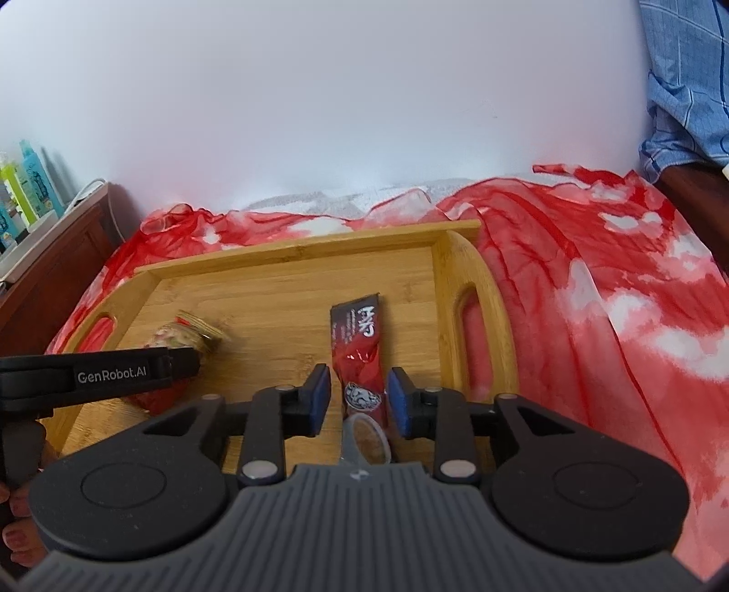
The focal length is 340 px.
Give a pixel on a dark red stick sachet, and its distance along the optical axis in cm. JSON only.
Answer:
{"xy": [359, 355], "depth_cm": 18.8}

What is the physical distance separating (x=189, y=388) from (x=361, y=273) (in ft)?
0.527

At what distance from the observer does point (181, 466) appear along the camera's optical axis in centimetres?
5.3

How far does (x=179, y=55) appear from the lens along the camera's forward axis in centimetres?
37.8

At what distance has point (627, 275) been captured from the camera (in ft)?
0.724

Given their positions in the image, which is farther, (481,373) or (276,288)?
(276,288)

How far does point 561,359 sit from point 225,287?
0.918ft

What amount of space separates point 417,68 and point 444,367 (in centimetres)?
39.6

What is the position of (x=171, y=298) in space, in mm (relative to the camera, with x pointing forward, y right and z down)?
(311, -194, 7)

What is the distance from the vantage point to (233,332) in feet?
0.827

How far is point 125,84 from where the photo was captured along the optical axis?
1.318 feet

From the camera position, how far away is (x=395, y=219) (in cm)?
33.0

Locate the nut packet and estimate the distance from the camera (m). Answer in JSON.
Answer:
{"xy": [182, 337], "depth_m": 0.207}

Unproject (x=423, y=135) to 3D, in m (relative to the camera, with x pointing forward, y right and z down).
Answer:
(0.448, 0.090, -0.225)

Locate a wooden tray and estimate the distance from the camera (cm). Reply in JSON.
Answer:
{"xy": [483, 282], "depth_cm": 19.1}

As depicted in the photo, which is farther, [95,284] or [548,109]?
[95,284]

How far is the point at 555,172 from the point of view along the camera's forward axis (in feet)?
1.354

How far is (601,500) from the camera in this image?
0.040 meters

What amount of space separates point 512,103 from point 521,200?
0.176 meters

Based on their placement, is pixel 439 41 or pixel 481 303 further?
pixel 439 41
